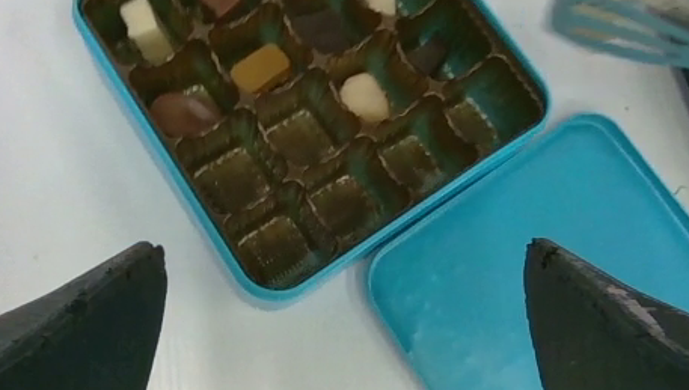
sensor-to-point 100,219 distance: 33.6 centimeters
sensor-to-point 85,83 distance: 35.3 centimeters
sensor-to-point 128,338 distance: 12.4 centimeters
sensor-to-point 459,112 distance: 36.4 centimeters
sensor-to-point 61,97 distance: 34.9 centimeters
